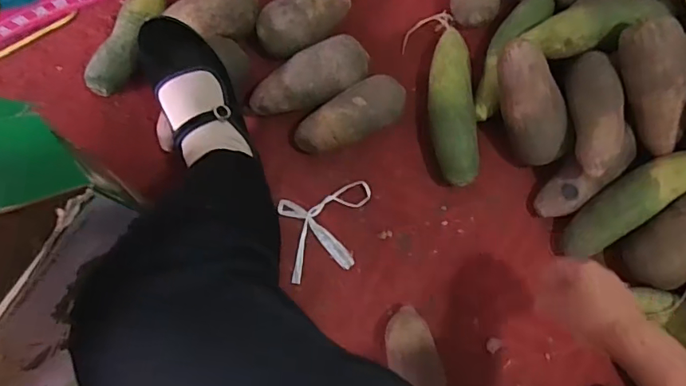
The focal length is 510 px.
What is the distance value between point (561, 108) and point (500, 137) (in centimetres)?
10.2

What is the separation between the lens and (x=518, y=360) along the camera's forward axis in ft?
2.10

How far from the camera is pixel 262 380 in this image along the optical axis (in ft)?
1.04

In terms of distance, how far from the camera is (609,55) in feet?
2.07

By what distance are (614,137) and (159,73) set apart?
1.767ft

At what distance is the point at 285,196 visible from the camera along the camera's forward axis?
27.08 inches

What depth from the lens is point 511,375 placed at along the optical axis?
2.098 feet

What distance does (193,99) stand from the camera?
23.98 inches

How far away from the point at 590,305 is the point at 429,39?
17.52 inches

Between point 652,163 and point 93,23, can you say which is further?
point 93,23

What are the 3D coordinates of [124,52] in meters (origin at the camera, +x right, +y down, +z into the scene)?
(-0.300, -0.193, 0.702)

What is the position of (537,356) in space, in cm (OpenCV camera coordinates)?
(24.3, 20.4, 64.0)

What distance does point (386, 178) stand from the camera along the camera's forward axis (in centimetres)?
69.0

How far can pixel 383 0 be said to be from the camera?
74.0cm

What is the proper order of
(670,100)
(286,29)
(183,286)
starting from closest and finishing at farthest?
1. (183,286)
2. (670,100)
3. (286,29)

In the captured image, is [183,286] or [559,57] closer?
[183,286]

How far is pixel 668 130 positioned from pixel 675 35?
10.7cm

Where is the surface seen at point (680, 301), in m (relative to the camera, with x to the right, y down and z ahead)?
(0.398, 0.129, 0.604)

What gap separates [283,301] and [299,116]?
0.40 metres

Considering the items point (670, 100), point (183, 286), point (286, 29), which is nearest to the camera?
point (183, 286)

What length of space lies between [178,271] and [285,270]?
0.39m

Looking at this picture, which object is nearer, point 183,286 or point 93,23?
point 183,286

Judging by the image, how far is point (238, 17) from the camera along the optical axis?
0.69 meters
